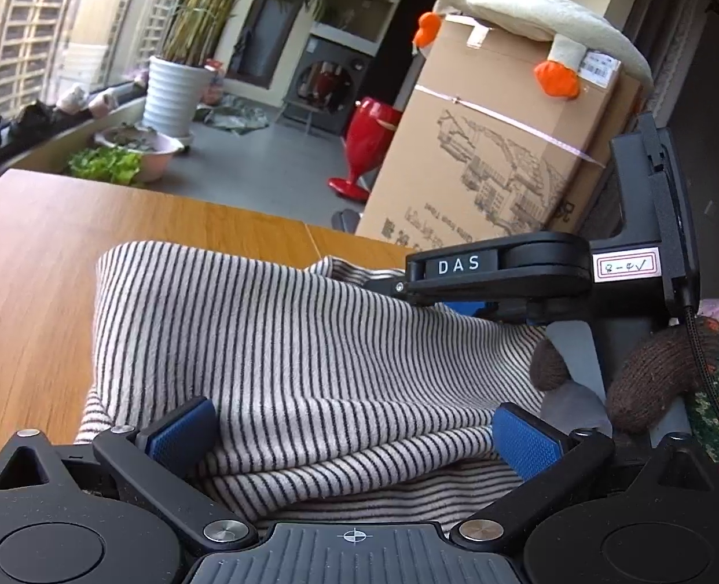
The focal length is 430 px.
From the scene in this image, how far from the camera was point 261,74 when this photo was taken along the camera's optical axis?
11.671ft

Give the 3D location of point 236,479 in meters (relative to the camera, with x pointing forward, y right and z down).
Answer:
(0.122, -0.038, 0.058)

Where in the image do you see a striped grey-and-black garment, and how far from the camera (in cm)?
(292,335), 17.0 cm

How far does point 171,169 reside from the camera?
5.612ft

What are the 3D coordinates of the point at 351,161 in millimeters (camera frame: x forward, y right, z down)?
(2229, -40, -689)

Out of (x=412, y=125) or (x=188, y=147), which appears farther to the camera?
(x=188, y=147)

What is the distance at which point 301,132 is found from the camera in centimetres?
332.2

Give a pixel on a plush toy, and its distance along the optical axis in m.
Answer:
(524, 22), 0.663 m

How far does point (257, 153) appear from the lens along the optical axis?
7.841ft

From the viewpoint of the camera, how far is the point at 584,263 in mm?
171

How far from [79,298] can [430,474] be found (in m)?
0.189

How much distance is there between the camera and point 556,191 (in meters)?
0.739

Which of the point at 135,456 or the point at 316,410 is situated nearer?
the point at 135,456

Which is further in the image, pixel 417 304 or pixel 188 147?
pixel 188 147

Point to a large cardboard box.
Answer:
(495, 162)

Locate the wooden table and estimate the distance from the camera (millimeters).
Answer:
[4,277], 174 millimeters

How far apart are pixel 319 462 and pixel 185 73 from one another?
79.21 inches

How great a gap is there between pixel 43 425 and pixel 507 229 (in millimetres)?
821

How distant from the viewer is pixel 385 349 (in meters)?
0.189

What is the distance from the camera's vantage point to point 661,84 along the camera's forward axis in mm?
1034

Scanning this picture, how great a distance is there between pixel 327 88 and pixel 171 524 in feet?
13.313
